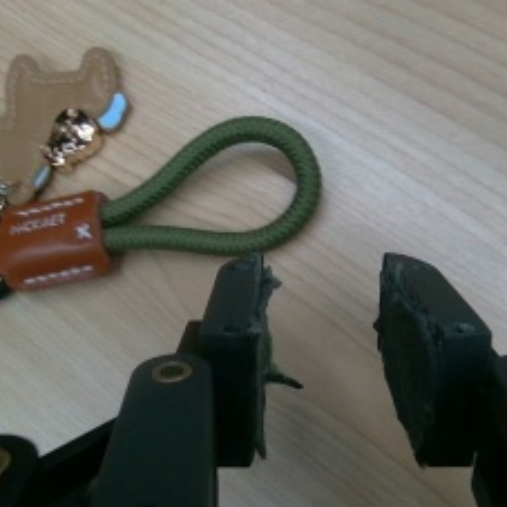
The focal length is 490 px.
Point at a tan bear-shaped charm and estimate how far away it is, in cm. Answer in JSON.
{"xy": [68, 106], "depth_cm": 15.1}
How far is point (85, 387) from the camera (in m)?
0.14
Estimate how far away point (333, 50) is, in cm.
14.0
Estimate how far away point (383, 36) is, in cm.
13.8
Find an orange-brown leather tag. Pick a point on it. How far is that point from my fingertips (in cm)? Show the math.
Where the fingertips would meet: pixel (323, 305), depth ≈ 11.2 cm
Orange-brown leather tag: pixel (48, 251), depth ≈ 13.7 cm
Forward = object depth - fingertip depth = 13.7 - 11.2 = 2.5 cm
Right of the fingertips ≈ -7.6 cm
Down from the fingertips ≈ -1.3 cm
Distance = √(forward² + right² + down²) = √(2.5² + (-7.6)² + (-1.3)²) = 8.1 cm
